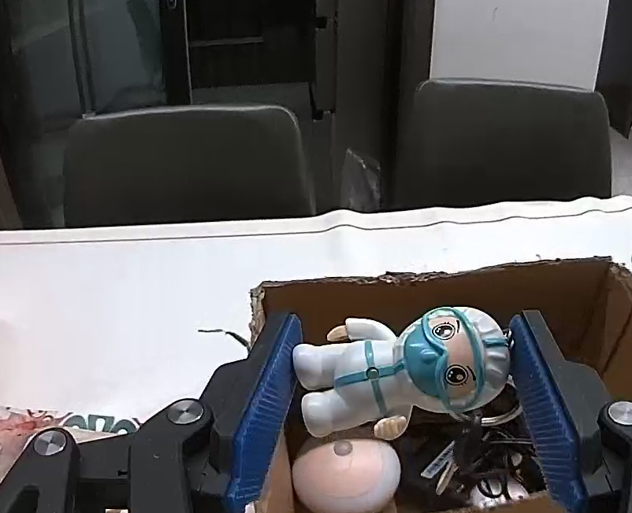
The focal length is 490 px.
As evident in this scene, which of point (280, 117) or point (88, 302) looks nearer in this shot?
point (88, 302)

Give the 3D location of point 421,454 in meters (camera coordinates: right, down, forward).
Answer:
(0.068, 0.139, 0.312)

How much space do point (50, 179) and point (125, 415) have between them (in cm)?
152.1

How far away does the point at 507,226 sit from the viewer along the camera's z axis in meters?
0.583

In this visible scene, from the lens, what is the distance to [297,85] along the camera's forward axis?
10.135 ft

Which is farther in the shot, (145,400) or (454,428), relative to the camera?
(145,400)

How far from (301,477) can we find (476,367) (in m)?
0.236

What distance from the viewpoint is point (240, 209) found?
0.662 m

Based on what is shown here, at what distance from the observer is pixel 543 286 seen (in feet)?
0.944

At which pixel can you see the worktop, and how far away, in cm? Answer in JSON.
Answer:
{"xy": [109, 294], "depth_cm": 50.8}

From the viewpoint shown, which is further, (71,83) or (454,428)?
(71,83)

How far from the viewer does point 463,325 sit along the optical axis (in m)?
0.106

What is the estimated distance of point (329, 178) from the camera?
72.40 inches

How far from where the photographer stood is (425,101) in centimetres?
74.9

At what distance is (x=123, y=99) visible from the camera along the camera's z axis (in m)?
1.443

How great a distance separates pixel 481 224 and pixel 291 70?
280.5 centimetres

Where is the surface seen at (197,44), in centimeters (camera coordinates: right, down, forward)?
(-83.9, -137.6, 295.5)

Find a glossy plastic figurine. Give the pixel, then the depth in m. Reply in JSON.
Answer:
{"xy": [400, 372], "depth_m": 0.106}
